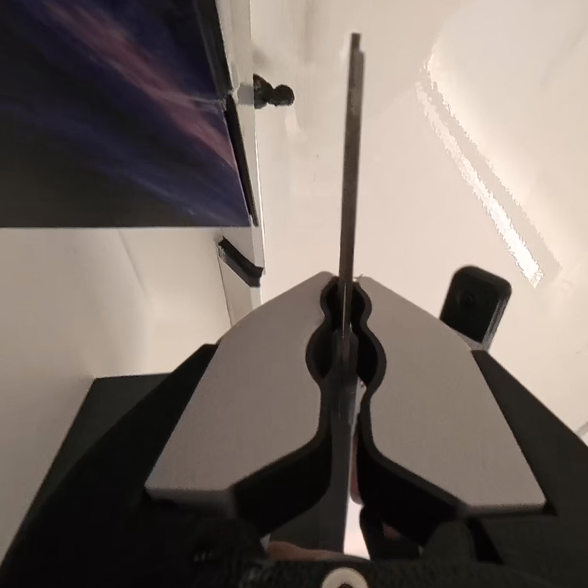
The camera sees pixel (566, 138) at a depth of 55.3 cm.
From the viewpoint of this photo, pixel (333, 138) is 55.2 cm away.
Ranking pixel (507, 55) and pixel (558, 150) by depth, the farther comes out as pixel (558, 150).
